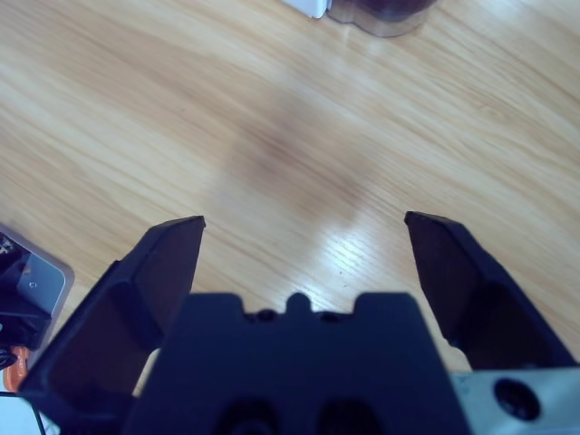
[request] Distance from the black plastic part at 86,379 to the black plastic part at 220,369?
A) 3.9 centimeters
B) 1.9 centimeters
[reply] A
